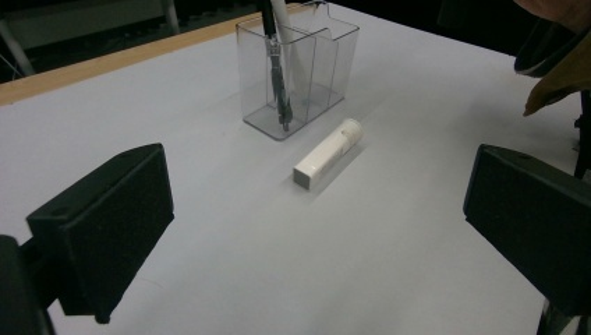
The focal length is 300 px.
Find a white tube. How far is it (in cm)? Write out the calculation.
Pixel: (346, 136)
Edge pixels: (319, 145), (336, 161)
Size in the image = √((336 − 319)² + (161 − 145)²) = 23 px
Actual size ≈ 2.2 cm
Depth = focal length × actual size / size in the image = 300 × 2.2 / 23 = 28.7 cm
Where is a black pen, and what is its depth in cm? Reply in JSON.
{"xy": [273, 48], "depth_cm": 24.8}
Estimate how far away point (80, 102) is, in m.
0.34
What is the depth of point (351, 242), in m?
0.23
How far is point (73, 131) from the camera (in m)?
0.30
